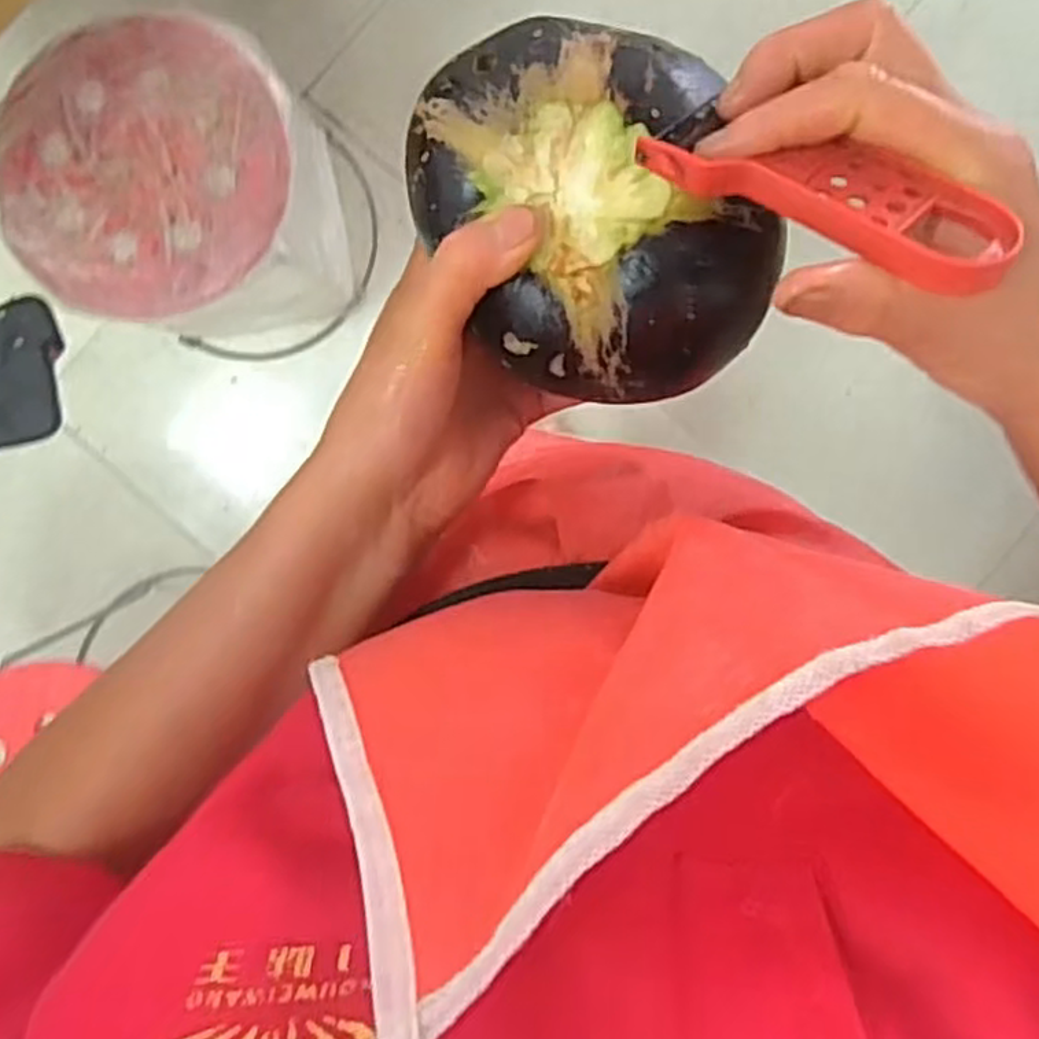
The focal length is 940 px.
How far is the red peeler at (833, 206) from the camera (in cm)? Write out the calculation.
Endpoints: (640, 139), (997, 285)
Real span ≈ 10.8 cm
Span in the image = sqrt((997 - 640)^2 + (285 - 139)^2) = 386 px
Distance from the camera = focal length * real span / span in the image = 940 * 10.8 / 386 = 26.3 cm
